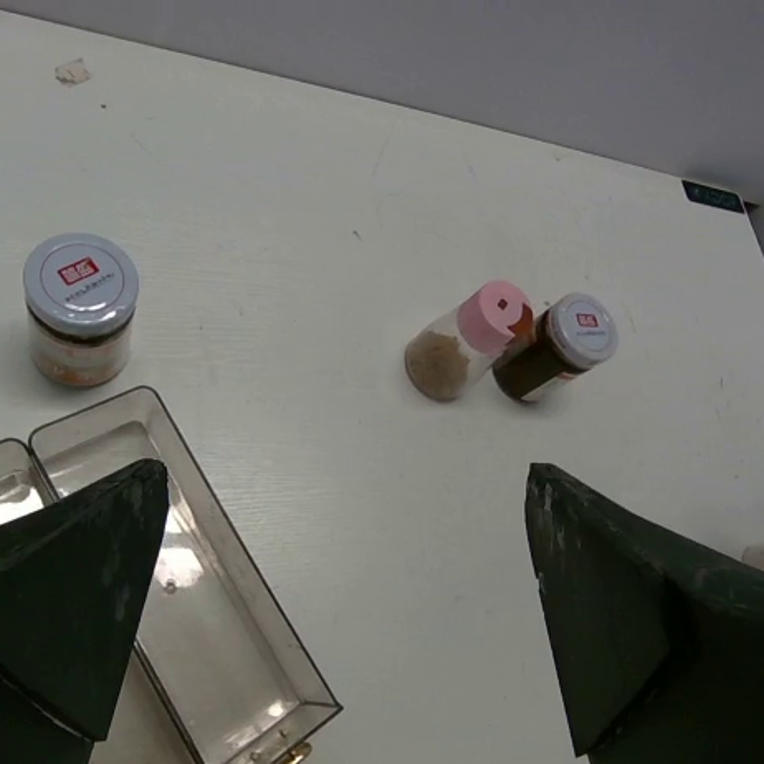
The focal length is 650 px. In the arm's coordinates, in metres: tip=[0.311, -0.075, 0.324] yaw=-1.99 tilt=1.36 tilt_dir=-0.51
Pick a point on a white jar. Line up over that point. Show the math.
White jar: pixel (78, 280)
Where the gripper would land: (156, 629)
Gap right in the image ≈ -0.082 m
Gap up in the image ≈ 0.172 m
Image right, in the arm's axes = (cos(yaw), sin(yaw)) = (cos(-1.99), sin(-1.99)) = (-0.407, -0.913)
Image up, in the arm's axes = (-sin(yaw), cos(yaw)) = (0.913, -0.407)
Move = gap right × image right + gap up × image up = -0.082 × (-0.407, -0.913) + 0.172 × (0.913, -0.407) = (0.190, 0.005) m
Goal = tip + move = (0.311, -0.075) + (0.190, 0.005) = (0.501, -0.070) m
Length of the move = √(0.190² + 0.005²) = 0.190 m
Lined up before the move (within 0.02 m)? 0.190 ≥ 0.02, so no
